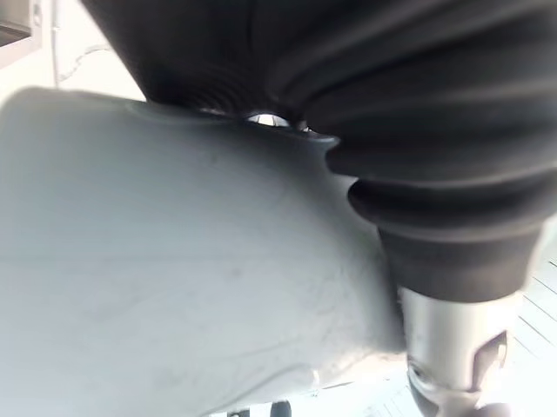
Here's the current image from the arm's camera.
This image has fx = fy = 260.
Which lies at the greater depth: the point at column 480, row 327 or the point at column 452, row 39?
point at column 480, row 327
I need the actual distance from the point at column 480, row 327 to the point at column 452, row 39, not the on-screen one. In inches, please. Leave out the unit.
2.3
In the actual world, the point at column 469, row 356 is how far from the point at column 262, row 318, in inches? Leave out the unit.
2.1
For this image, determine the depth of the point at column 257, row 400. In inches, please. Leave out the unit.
2.5
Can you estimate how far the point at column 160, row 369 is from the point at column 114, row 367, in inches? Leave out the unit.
0.4
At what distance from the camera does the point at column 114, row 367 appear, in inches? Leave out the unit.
2.6
